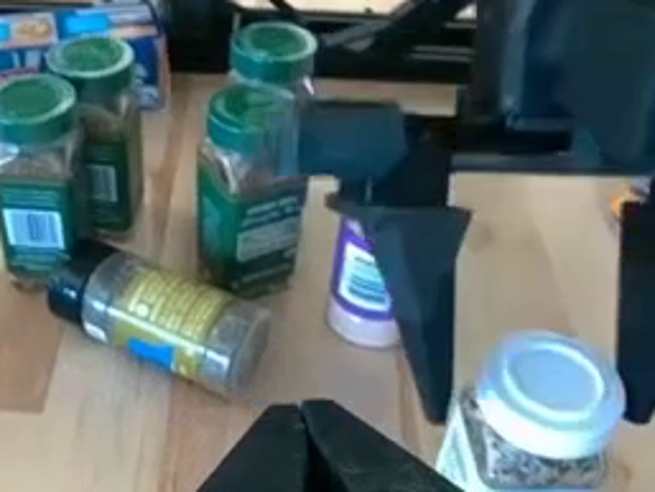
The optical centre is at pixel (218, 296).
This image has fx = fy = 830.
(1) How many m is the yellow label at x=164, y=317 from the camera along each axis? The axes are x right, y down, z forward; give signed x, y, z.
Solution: (-0.024, 0.010, 0.381)
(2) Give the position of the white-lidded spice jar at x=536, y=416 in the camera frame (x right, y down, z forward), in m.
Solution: (0.100, 0.038, 0.257)
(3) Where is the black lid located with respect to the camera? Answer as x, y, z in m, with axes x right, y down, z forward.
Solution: (-0.072, -0.004, 0.400)
